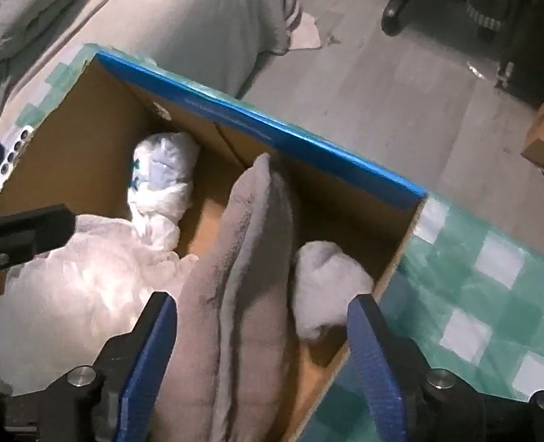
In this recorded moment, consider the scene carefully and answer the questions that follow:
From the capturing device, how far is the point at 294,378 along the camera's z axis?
0.250 m

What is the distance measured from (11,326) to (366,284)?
20.7 centimetres

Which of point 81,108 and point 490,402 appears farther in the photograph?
point 81,108

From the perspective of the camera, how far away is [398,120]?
1.032 metres

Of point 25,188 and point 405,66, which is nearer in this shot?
point 25,188

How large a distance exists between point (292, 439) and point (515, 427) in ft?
0.345

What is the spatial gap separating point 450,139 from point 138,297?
3.319ft

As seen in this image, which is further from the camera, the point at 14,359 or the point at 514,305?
the point at 514,305

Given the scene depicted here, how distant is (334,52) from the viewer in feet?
3.700

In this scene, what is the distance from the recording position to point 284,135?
183 mm

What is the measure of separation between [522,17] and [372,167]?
0.939 m

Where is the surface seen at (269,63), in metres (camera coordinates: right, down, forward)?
(-0.006, -0.499, 1.160)

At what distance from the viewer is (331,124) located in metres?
1.067

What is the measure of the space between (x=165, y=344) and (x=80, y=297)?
0.341 ft

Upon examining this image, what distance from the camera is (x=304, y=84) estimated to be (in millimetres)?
1118

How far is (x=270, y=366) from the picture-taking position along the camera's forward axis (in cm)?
20.7

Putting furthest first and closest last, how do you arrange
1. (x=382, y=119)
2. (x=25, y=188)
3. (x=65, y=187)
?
(x=382, y=119) → (x=65, y=187) → (x=25, y=188)

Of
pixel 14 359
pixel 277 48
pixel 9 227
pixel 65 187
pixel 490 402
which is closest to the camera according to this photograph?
pixel 490 402

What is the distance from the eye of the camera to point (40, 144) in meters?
0.223

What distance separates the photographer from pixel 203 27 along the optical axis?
85.0 cm

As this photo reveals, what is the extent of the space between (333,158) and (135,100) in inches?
7.10

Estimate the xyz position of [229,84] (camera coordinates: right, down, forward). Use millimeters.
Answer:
(-122, -397, 1079)

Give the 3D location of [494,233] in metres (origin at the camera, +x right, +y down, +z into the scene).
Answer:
(0.162, 0.010, 0.250)
